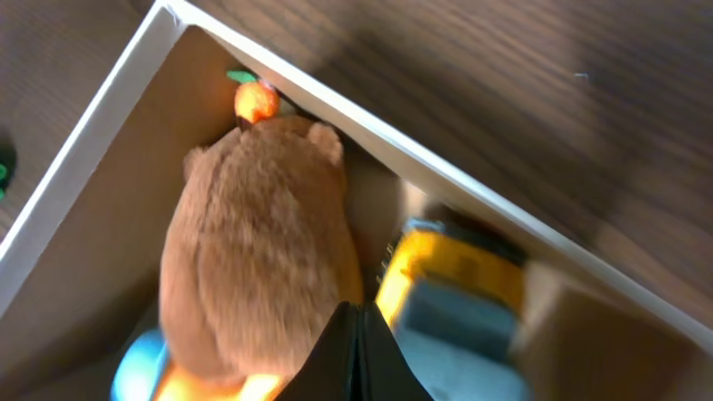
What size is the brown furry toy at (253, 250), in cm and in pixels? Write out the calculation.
Actual size ≈ 9.1 cm
Opposite edges: (236, 129), (271, 373)
Apparent size = √((271 − 236)² + (373 − 129)²) = 246 px
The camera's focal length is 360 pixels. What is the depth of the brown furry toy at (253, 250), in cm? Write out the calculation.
Distance from the camera = focal length × actual size / apparent size = 360 × 9.1 / 246 = 13.3 cm
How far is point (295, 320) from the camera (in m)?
0.125
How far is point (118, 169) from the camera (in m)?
0.124
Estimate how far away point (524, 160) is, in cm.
18.8
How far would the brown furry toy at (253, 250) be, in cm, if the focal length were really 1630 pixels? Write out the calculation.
Distance from the camera = focal length × actual size / apparent size = 1630 × 9.1 / 246 = 60.3 cm
